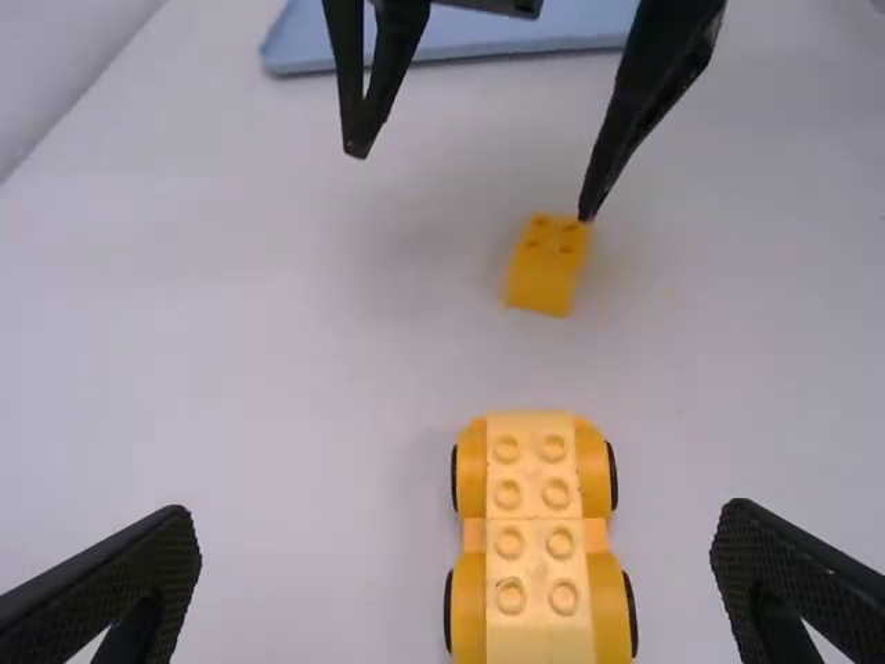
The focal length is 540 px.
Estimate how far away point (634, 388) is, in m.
0.24
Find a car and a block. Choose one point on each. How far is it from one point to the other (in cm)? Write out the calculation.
Car: at (541, 548), depth ≈ 17.2 cm
Block: at (549, 266), depth ≈ 26.1 cm
Difference in the image plane ≈ 10.3 cm
Depth difference = 26.1 - 17.2 = 8.9 cm
Straight-line distance = √(difference in the image plane² + depth difference²) = √(10.3² + 8.9²) = 13.6 cm
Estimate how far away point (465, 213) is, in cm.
32.7
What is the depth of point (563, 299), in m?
0.26
